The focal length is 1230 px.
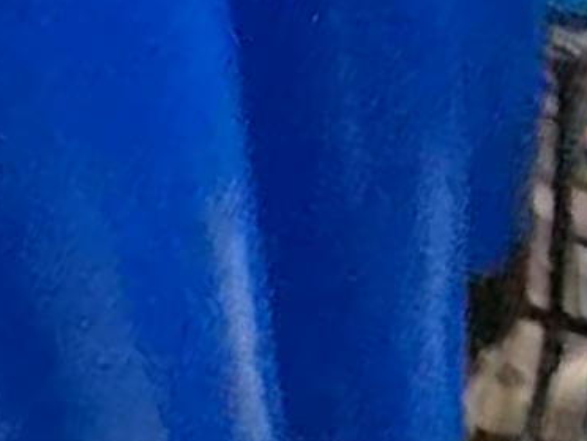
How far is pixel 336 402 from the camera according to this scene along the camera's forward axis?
3.634 feet

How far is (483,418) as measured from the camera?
5.220ft

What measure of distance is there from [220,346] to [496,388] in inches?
37.51

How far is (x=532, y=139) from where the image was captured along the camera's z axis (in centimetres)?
172.2

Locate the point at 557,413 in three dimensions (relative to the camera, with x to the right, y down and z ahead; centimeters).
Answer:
(33.0, 24.1, 151.5)

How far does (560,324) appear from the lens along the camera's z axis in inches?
64.75

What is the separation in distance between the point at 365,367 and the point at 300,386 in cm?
7.3

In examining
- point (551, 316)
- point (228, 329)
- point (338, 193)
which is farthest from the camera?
point (551, 316)

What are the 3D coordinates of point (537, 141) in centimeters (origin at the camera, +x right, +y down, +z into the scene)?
(34.5, -11.2, 172.1)

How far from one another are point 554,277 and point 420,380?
56.9 cm

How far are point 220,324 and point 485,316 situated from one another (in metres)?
1.147

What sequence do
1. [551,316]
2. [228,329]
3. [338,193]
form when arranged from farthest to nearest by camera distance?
1. [551,316]
2. [338,193]
3. [228,329]

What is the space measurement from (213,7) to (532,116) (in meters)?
1.212

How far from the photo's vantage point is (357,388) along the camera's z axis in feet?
3.653

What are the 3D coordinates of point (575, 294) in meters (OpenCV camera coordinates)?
(0.386, 0.102, 1.660)

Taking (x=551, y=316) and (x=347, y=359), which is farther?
(x=551, y=316)

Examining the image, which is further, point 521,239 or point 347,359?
point 521,239

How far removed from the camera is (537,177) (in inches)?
66.72

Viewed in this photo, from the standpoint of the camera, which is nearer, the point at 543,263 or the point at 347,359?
the point at 347,359

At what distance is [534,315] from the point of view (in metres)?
1.701

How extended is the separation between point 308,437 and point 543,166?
0.742 meters

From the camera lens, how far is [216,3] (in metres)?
0.573

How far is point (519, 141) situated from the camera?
174.6 centimetres
